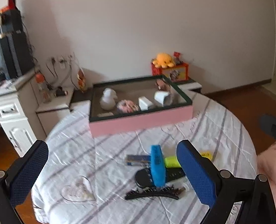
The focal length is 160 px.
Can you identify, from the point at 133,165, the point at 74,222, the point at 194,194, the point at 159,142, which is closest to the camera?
the point at 74,222

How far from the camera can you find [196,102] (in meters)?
0.499

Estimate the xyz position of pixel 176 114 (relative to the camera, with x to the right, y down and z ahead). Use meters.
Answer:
(0.103, 0.009, 0.405)

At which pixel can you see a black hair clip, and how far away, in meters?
(153, 193), 0.240 meters

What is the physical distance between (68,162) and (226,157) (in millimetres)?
346

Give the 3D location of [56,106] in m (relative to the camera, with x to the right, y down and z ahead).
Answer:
(-0.643, -0.037, 1.103)

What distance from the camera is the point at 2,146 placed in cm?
121.7

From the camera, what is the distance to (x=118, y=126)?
38.5cm

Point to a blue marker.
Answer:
(158, 165)

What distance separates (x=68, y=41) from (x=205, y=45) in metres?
1.473

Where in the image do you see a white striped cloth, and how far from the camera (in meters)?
(114, 220), 0.203 meters

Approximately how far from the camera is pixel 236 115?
156.6 cm

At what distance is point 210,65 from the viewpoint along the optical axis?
5.586 ft

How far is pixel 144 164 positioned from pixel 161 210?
10.7cm

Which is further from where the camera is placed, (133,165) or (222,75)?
(222,75)

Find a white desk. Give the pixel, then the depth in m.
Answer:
[9,107], 0.814 m

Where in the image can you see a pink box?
(141, 123)

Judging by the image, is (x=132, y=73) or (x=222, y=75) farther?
(x=222, y=75)

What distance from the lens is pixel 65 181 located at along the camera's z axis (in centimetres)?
26.3

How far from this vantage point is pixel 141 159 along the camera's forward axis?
304mm

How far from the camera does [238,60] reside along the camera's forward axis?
1791 millimetres

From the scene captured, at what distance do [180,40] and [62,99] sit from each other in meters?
1.290
